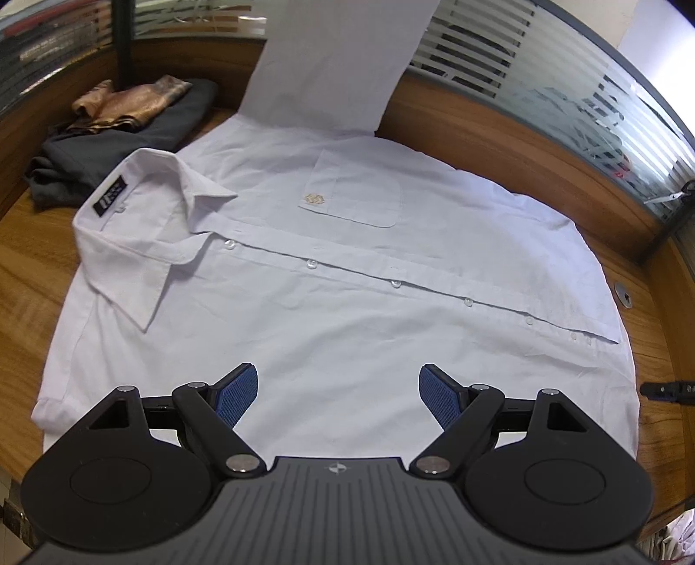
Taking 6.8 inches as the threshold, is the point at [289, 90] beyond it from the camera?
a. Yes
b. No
a
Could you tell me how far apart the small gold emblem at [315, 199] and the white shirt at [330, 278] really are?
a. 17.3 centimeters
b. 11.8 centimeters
b
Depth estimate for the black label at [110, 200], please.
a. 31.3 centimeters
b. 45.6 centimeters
a
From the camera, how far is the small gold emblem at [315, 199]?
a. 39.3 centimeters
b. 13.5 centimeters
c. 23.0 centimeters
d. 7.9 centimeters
a
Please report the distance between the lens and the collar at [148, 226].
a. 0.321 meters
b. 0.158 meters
a
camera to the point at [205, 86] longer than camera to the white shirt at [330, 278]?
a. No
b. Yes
b
